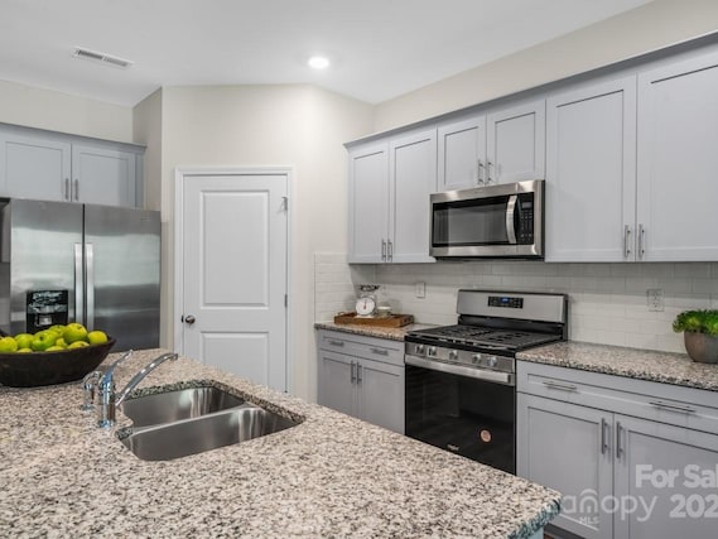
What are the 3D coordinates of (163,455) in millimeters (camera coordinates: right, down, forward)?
(-581, 551, 1437)

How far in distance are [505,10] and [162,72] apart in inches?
92.7

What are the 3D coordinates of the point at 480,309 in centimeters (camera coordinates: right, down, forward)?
(81, 27, 323)

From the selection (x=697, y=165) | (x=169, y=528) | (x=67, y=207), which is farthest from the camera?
(x=67, y=207)

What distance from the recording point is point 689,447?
1.87m

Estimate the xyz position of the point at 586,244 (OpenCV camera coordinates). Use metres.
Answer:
(1.18, -0.13, 2.49)

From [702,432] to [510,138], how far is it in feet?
5.75

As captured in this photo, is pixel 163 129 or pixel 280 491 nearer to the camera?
pixel 280 491

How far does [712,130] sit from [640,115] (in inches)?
12.3

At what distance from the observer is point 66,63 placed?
10.9ft

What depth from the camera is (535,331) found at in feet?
9.61

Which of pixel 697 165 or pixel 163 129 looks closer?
pixel 697 165

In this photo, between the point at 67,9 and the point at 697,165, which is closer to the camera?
the point at 697,165

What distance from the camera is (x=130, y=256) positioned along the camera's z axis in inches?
135

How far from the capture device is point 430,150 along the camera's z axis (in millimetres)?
3272

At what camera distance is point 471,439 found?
263cm

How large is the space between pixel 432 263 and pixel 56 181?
2.81m

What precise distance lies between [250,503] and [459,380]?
2.00 metres

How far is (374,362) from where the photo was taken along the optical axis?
325 centimetres

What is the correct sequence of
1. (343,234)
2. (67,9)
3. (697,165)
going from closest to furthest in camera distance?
(697,165), (67,9), (343,234)

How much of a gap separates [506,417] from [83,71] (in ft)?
11.8

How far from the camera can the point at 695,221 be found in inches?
83.0

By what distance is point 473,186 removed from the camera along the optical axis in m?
3.02
